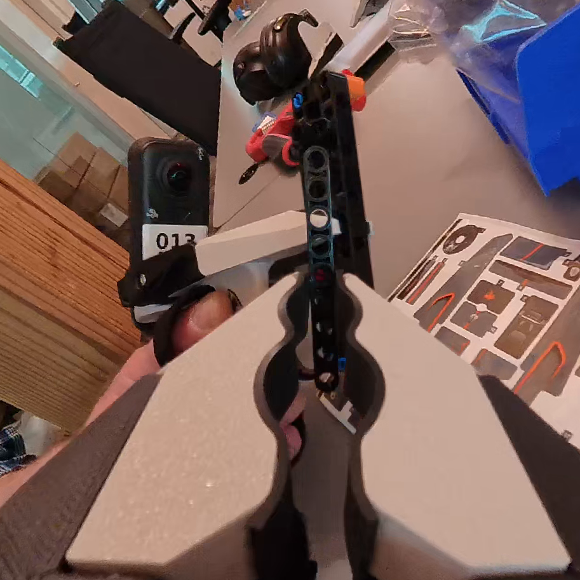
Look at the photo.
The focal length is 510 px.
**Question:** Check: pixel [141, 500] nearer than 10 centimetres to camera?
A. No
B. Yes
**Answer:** B. Yes

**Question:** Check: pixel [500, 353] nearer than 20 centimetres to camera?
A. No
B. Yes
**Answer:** A. No

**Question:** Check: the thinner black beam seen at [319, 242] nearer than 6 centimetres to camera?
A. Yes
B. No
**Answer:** B. No

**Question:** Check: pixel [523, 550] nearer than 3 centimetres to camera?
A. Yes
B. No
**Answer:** B. No

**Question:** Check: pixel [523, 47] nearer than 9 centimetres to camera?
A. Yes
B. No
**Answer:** B. No

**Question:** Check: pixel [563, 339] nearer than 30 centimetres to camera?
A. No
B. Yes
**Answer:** B. Yes

